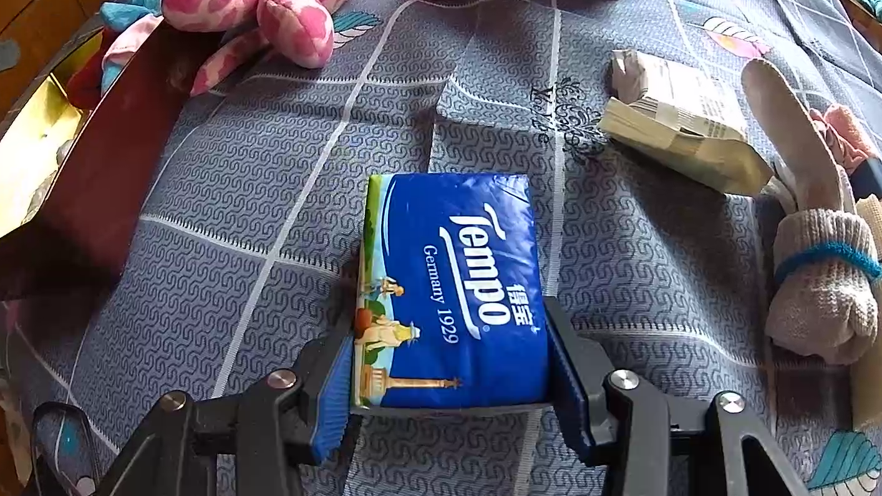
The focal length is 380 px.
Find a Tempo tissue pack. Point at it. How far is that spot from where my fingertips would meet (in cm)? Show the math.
Where the fingertips would meet: at (454, 308), depth: about 12.9 cm
Tempo tissue pack: at (454, 291), depth: about 9.8 cm
Ahead = object depth - fingertip depth = 9.8 - 12.9 = -3.1 cm
Right of the fingertips: about 0.0 cm
Down from the fingertips: about -1.3 cm
Distance = sqrt(ahead^2 + right^2 + down^2) = sqrt((-3.1)^2 + 0.0^2 + (-1.3)^2) = 3.4 cm
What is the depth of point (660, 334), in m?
0.098
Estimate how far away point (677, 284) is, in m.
0.108
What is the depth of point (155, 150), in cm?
16.7
